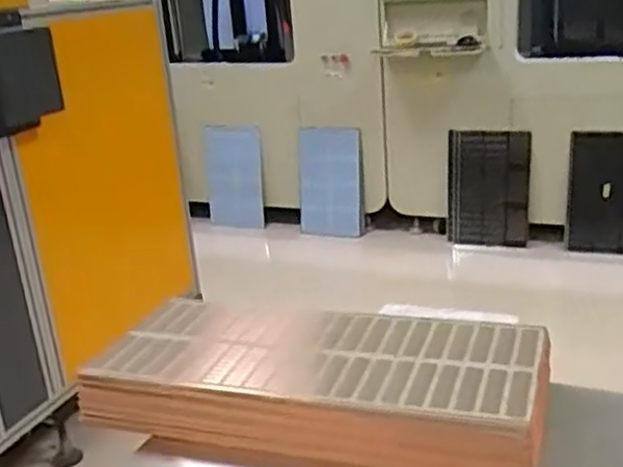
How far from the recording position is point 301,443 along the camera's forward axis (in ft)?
3.18

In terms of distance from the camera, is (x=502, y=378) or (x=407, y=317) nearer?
(x=502, y=378)

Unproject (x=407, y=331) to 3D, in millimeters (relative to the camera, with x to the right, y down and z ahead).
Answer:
(143, 145, 1114)

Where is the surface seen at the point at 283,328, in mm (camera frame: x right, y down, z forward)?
(-40, 142, 1135)

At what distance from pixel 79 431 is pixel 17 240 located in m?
0.59

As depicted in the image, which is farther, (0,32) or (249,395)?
(0,32)

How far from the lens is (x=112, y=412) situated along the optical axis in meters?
1.06

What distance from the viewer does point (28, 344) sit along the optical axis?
1.94 m

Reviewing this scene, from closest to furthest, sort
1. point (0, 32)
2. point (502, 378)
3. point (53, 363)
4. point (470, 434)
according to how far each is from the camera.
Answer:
point (470, 434)
point (502, 378)
point (0, 32)
point (53, 363)

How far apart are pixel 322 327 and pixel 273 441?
205mm

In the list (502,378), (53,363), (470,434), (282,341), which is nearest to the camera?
(470,434)

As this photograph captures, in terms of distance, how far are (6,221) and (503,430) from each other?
4.352ft

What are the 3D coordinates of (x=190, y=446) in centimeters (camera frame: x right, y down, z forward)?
(-16.1, 28.6, 101.9)

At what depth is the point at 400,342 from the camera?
110.6cm

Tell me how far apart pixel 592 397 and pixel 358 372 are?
31.5 cm

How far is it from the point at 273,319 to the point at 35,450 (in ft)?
4.03

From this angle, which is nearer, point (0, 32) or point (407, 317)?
point (407, 317)

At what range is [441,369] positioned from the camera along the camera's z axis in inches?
39.60

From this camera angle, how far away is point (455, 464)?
896mm

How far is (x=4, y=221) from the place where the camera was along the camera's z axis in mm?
1808

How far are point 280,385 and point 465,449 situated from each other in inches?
10.58

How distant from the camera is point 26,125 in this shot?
1.74 meters

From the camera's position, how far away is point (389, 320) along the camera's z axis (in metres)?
1.13
